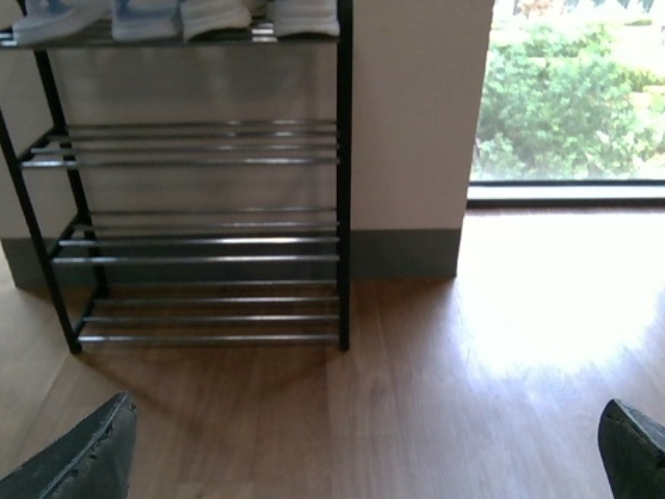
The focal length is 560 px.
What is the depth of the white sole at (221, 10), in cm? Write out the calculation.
Real size ≈ 7.5 cm
Opposite edges: (183, 19), (245, 5)
Apparent size = √((245 − 183)² + (19 − 5)²) = 64 px
Distance from the camera = focal length × real size / apparent size = 560 × 7.5 / 64 = 65.6 cm
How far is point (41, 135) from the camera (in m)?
0.98
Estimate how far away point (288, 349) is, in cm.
95.6
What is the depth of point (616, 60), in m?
1.27
